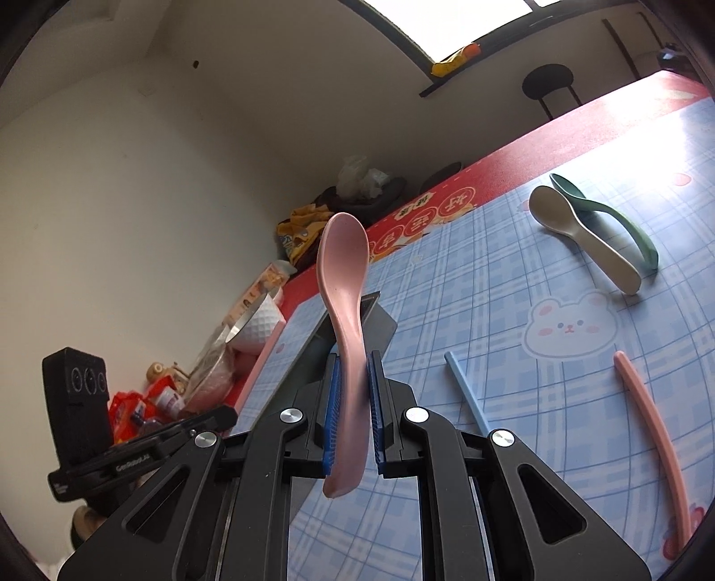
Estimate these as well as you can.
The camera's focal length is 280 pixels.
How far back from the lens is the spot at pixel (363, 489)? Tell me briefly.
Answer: Depth: 15.6 cm.
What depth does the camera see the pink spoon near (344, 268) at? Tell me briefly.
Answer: It's about 15.1 cm away.
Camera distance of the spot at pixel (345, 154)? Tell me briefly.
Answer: Its depth is about 122.5 cm.
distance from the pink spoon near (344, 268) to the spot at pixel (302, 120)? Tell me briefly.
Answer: Estimated: 135.4 cm.
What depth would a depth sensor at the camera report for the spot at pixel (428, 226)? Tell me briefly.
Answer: That's 40.6 cm.
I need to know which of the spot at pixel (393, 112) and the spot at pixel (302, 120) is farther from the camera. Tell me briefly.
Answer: The spot at pixel (302, 120) is the more distant one.
